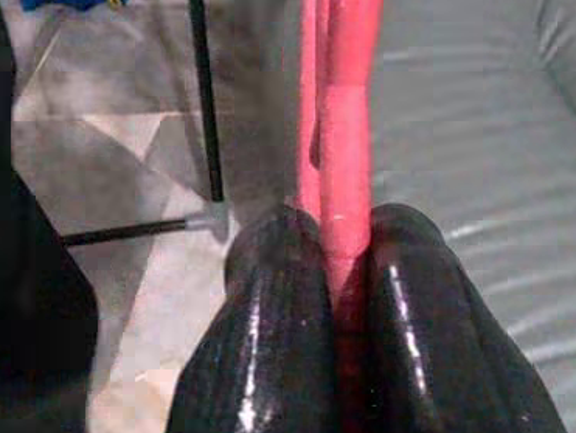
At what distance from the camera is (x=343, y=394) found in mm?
79

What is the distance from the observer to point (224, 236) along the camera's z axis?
0.880 meters

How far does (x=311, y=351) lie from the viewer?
6.4 cm

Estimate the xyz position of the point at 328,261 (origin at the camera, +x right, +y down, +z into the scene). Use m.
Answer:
(0.005, 0.006, 0.078)

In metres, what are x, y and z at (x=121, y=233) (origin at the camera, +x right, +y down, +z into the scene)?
(-0.231, 0.023, 0.874)

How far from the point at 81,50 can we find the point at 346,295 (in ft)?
3.625

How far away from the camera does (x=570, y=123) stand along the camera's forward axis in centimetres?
45.9

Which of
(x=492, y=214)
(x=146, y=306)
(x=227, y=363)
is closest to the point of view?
(x=227, y=363)

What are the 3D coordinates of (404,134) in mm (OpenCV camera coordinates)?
(82, -58, 440)

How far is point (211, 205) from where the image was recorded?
2.960 feet

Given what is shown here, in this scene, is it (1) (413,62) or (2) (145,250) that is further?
(2) (145,250)

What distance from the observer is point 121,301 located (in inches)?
32.67

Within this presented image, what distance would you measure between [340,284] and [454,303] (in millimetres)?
16

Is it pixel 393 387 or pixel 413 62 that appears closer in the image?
pixel 393 387

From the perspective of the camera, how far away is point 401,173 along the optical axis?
42.8 cm

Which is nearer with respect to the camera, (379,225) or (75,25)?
(379,225)

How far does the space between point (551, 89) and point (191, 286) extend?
0.527 metres

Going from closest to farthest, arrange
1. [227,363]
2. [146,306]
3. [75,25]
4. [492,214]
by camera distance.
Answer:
[227,363] → [492,214] → [146,306] → [75,25]

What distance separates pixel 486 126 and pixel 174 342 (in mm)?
509

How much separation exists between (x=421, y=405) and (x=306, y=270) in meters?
0.019

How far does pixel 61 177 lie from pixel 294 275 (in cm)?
91.6

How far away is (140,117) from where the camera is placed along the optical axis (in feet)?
3.246

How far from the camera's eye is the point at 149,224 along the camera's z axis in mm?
881
